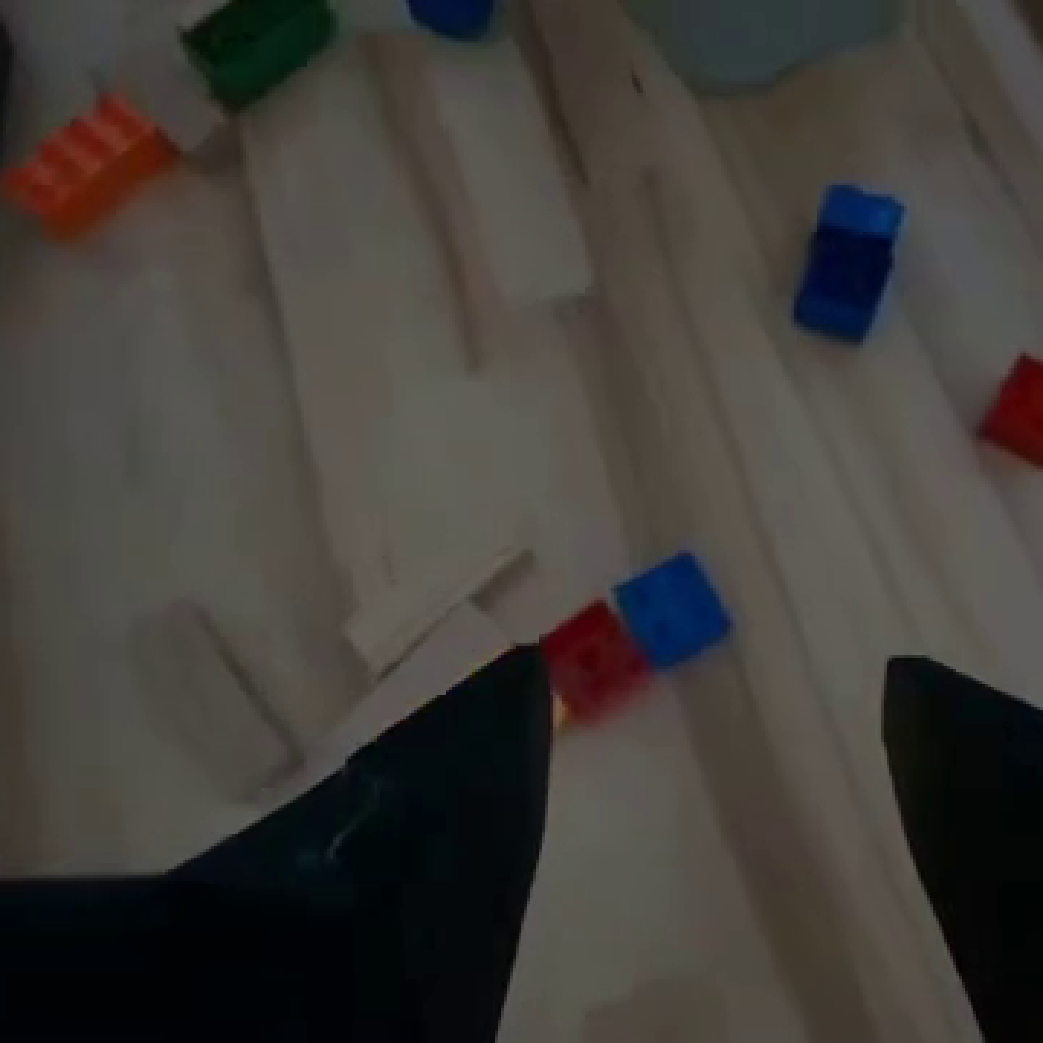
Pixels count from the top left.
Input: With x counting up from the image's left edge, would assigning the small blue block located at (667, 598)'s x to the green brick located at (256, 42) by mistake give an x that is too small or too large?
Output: too large
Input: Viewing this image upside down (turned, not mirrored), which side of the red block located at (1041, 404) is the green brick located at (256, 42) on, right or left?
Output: right
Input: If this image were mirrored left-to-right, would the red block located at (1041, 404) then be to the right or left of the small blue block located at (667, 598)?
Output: left
